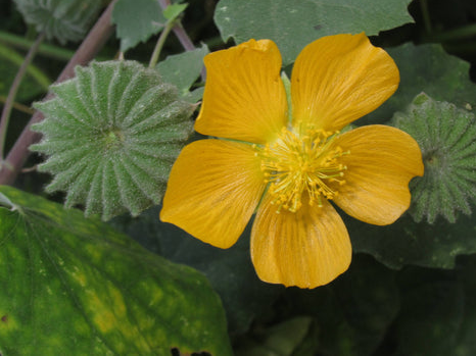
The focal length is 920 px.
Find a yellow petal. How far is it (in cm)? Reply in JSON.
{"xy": [340, 81], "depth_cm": 13.3}
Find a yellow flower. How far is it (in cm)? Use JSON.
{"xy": [293, 156], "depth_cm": 13.9}
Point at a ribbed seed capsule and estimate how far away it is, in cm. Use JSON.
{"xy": [112, 137], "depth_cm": 13.4}
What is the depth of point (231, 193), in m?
0.136
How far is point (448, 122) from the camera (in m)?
0.140
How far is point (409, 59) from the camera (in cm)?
16.8
